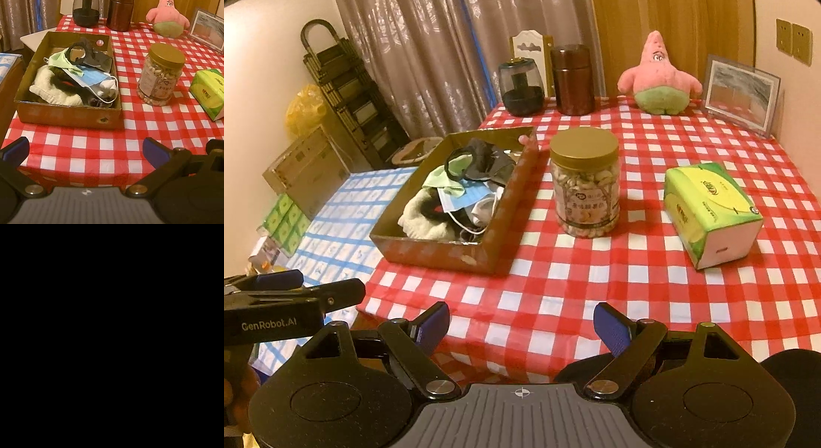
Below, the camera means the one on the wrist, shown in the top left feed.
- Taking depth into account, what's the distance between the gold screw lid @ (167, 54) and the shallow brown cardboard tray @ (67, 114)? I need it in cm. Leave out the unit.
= 26.4
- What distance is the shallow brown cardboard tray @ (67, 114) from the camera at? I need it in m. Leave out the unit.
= 0.345
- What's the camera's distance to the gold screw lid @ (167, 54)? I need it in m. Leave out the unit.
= 0.390
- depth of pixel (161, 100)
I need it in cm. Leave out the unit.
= 45.5
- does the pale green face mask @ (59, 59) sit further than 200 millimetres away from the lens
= yep
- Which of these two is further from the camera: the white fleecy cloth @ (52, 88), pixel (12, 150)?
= white fleecy cloth @ (52, 88)
